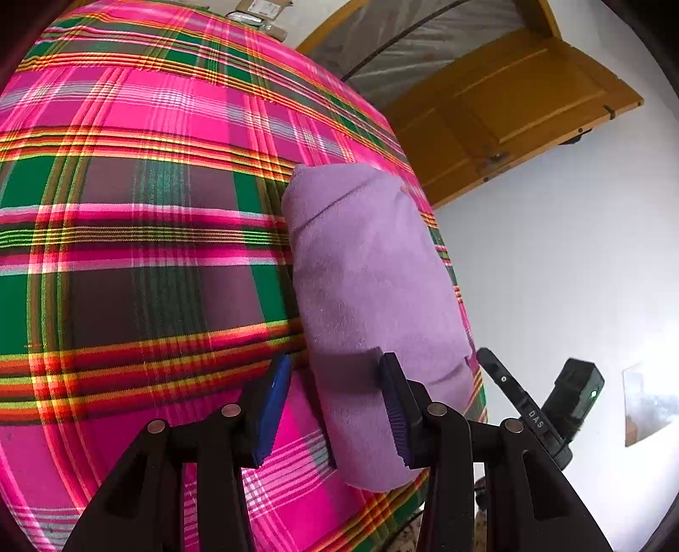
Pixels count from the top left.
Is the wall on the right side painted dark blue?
No, the wall is white.

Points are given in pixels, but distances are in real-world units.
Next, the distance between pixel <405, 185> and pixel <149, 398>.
around 18.5 in

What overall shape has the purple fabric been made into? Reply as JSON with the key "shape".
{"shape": "long rounded rectangle"}

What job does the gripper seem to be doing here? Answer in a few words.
Folding or rolling up a cloth

